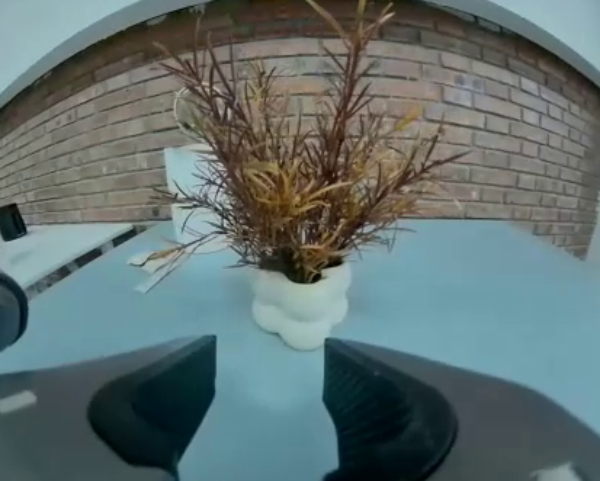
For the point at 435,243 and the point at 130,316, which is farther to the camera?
the point at 435,243

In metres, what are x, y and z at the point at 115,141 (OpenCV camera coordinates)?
(-0.602, -0.331, 0.535)

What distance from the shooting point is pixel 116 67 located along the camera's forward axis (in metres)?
0.445

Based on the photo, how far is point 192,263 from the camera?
367 millimetres

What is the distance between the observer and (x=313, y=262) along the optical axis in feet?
0.569

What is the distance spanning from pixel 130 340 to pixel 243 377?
5.48 inches

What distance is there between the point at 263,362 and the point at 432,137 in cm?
69.5

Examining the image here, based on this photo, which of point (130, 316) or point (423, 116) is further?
point (423, 116)

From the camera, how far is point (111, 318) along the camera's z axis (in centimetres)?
21.3

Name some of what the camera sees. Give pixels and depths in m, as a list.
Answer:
- pot [301,302]: 0.184 m

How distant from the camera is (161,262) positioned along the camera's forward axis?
36.4 centimetres

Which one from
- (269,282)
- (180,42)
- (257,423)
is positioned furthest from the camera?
(180,42)

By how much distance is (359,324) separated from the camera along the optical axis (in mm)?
237

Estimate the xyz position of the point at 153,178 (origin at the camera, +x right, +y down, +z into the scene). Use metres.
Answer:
(-0.463, -0.201, 0.588)

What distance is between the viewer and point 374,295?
0.289 m

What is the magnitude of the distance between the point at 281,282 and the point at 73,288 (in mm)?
381

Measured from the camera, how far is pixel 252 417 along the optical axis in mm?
137

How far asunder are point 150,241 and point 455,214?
2.915ft
